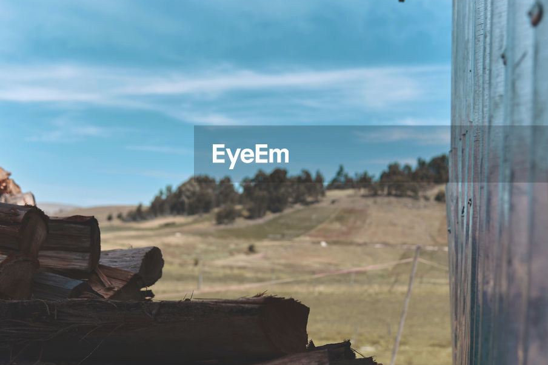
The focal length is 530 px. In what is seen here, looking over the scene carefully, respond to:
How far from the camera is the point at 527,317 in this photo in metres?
1.67

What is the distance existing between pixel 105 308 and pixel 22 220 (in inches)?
51.5

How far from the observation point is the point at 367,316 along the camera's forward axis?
1800cm

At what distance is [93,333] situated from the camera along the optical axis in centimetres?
318

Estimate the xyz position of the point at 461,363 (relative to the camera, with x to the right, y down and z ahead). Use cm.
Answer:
(127, 123, 362)

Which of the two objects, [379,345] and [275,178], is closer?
[379,345]

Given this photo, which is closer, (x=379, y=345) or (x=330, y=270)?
(x=379, y=345)

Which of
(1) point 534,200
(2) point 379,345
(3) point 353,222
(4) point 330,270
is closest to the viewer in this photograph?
(1) point 534,200

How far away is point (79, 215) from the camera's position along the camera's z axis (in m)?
4.63

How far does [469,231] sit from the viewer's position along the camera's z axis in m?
3.12

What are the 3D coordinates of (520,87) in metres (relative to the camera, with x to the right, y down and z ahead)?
(0.82, -0.31, 1.71)

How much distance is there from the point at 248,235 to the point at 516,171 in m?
49.7

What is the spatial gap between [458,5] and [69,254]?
3.95 metres

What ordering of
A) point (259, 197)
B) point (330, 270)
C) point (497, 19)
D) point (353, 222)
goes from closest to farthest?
point (497, 19) → point (330, 270) → point (353, 222) → point (259, 197)

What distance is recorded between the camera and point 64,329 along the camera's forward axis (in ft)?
10.6

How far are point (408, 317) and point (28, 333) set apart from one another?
16.2 m

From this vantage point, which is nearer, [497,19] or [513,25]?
[513,25]

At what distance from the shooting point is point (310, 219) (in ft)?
188

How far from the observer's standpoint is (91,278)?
14.6 feet

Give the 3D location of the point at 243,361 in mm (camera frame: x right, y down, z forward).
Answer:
(-163, 981, 3004)

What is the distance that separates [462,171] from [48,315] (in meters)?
2.79

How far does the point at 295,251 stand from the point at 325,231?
409 inches

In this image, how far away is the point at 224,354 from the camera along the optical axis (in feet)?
9.96
